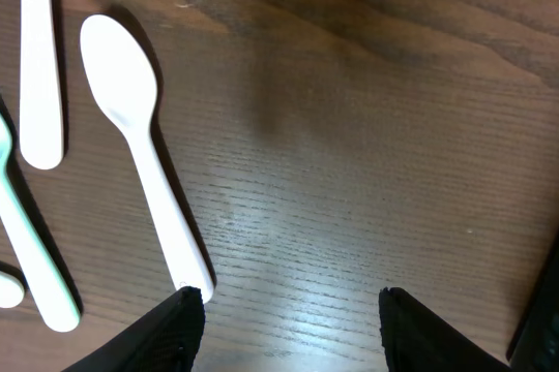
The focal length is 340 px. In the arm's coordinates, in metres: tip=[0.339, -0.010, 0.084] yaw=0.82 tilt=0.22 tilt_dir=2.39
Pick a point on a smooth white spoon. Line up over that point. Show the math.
Smooth white spoon: at (145, 155)
Spot straight below the gripper: (285, 207)
Offset right in the image: about -0.074 m
Offset up in the image: about 0.029 m
Image right, in the arm's axes = (cos(yaw), sin(yaw)) = (cos(0.82), sin(0.82)) = (0.682, 0.731)
Image up, in the arm's axes = (-sin(yaw), cos(yaw)) = (-0.731, 0.682)
Move = offset right * image right + offset up * image up = -0.074 * (0.682, 0.731) + 0.029 * (-0.731, 0.682) = (-0.072, -0.034) m
Target = tip + move = (0.339, -0.010) + (-0.072, -0.034) = (0.267, -0.044) m
Length of the move = sqrt((-0.072)^2 + (-0.034)^2) = 0.080 m
Lined up to begin with (within 0.02 m)? 0.080 >= 0.02, so no
